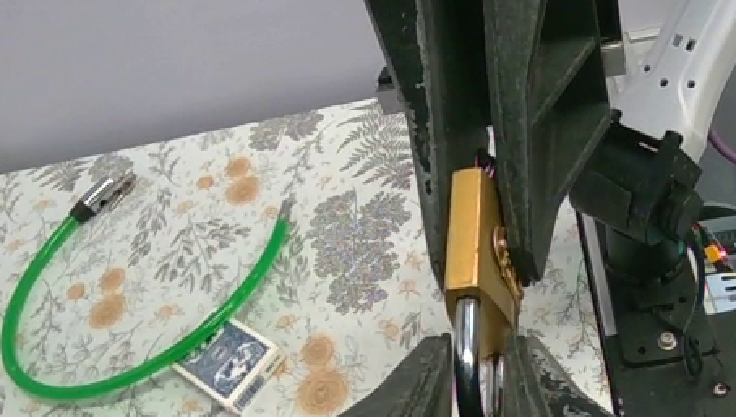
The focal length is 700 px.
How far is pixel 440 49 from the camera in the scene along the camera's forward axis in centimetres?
16.8

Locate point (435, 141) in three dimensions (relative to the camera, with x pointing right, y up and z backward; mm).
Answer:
(16, 15, -162)

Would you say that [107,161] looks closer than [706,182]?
No

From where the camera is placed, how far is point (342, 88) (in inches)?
33.69

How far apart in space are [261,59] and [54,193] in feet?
0.98

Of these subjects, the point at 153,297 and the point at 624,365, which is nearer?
the point at 624,365

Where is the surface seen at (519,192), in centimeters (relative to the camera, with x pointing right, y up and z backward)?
(3.4, 0.4, -15.3)

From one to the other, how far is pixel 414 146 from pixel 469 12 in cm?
4.1

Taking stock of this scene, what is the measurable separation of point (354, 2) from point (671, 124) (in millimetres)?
422

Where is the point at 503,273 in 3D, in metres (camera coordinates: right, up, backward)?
(0.030, -0.014, -0.148)

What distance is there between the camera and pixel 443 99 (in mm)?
166

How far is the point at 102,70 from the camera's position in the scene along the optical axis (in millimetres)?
855

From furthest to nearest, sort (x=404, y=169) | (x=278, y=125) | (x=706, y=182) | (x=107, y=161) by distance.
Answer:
(x=107, y=161) → (x=278, y=125) → (x=404, y=169) → (x=706, y=182)

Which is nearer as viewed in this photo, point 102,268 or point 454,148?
point 454,148

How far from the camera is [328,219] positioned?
721 mm

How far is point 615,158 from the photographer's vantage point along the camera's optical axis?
46.3 cm

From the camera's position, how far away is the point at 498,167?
0.511 ft

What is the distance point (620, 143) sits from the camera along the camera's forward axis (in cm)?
46.3

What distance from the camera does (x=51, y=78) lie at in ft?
2.85

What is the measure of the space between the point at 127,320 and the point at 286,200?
194mm

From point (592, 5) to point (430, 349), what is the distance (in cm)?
11.4

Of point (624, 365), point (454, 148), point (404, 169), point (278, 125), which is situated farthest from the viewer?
point (278, 125)
